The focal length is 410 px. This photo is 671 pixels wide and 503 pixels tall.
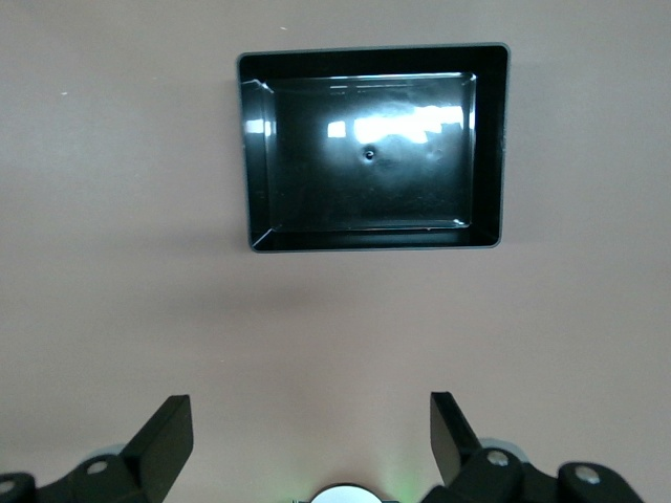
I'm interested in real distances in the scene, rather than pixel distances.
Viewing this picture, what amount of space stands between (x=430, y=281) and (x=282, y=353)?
26.6 cm

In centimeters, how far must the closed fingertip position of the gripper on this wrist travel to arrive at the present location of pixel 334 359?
51.3

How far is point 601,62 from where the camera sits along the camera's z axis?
0.549 metres

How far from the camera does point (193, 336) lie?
66.6 centimetres

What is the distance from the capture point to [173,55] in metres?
0.572

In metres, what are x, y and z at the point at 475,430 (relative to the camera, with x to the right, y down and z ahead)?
(0.232, 0.299, 0.680)

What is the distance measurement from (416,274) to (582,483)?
0.539 meters

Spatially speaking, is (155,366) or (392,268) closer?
(392,268)

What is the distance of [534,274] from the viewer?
0.618 metres

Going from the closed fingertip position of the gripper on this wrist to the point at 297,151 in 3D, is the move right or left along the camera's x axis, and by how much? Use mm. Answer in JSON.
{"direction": "left", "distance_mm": 49}

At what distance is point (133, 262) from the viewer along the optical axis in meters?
0.642

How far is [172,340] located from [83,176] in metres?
0.290

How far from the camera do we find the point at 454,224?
609 mm

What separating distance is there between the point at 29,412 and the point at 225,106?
0.639 metres

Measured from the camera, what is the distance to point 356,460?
2.311 ft

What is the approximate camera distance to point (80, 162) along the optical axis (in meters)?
0.610

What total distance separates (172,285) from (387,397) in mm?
396

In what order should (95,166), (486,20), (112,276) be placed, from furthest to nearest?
(112,276), (95,166), (486,20)

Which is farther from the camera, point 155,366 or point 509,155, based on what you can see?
point 155,366

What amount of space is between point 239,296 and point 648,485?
76.2cm

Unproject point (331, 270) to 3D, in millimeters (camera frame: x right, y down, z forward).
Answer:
(-10, 28, 632)

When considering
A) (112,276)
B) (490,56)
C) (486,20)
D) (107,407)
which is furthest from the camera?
(107,407)

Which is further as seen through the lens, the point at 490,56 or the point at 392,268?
the point at 392,268

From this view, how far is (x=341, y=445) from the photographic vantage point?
0.699 m

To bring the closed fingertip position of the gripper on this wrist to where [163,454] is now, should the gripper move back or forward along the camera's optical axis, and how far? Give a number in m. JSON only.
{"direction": "back", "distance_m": 0.040}

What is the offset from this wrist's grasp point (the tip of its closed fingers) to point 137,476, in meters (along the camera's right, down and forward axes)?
(-0.045, 0.002, -0.053)

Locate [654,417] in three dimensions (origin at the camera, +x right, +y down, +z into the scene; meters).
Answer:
(0.519, 0.270, 0.659)
